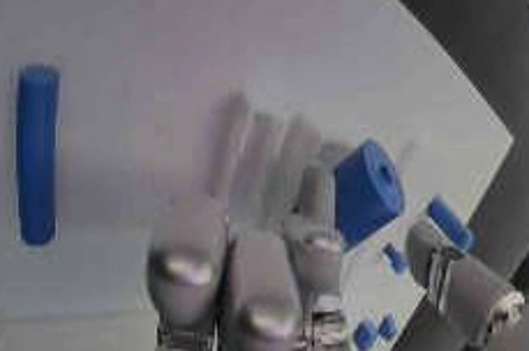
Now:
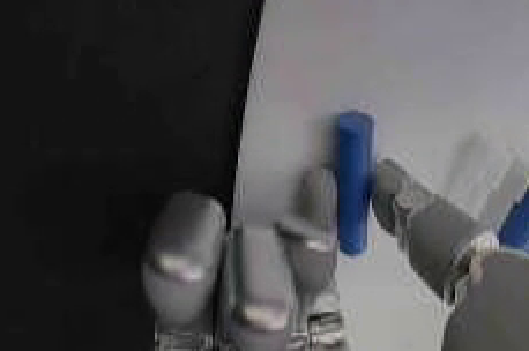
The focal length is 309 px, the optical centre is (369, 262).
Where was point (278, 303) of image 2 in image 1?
moved
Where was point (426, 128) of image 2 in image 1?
[153, 110]
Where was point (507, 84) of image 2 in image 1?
[265, 46]
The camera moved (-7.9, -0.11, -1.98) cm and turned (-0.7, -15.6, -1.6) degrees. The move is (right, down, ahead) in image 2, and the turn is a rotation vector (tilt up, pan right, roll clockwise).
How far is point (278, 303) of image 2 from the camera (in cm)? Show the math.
Match in image 1: it moved, so can't triangulate
Depth ≈ 6.7 cm
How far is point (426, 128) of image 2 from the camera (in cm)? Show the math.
Match in image 1: (153, 110)
Lens distortion: too large to triangulate
Depth ≈ 13.5 cm
